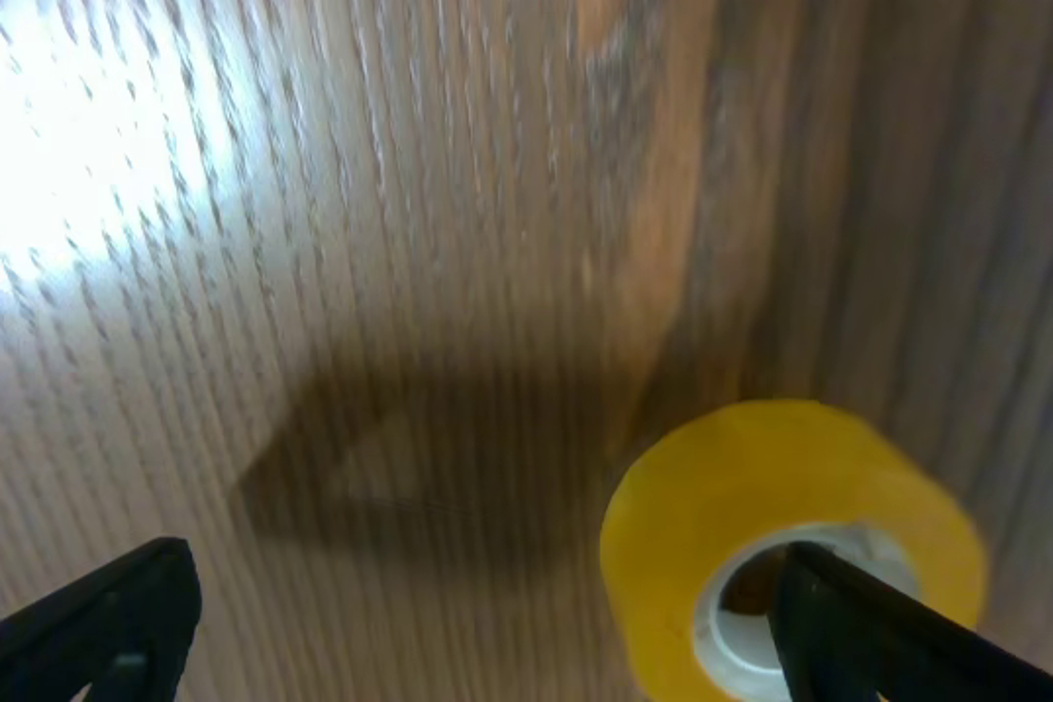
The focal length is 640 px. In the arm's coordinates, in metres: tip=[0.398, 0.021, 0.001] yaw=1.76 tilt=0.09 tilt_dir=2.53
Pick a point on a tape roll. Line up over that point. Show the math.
Tape roll: pixel (777, 473)
Spot straight below the gripper: (468, 526)
Gap right in the picture ~ 0.043 m
Gap up in the picture ~ 0.018 m
Picture right, in the arm's axes = (cos(yaw), sin(yaw)) = (cos(1.76), sin(1.76)) = (-0.188, 0.982)
Picture up, in the arm's axes = (-sin(yaw), cos(yaw)) = (-0.982, -0.188)
Move = gap right * picture right + gap up * picture up = 0.043 * (-0.188, 0.982) + 0.018 * (-0.982, -0.188) = (-0.026, 0.039) m
New position = tip + move = (0.398, 0.021) + (-0.026, 0.039) = (0.372, 0.060) m
Length of the move = sqrt((-0.026)**2 + 0.039**2) = 0.047 m
Lined up already (within 0.02 m)? 0.047 >= 0.02, so no
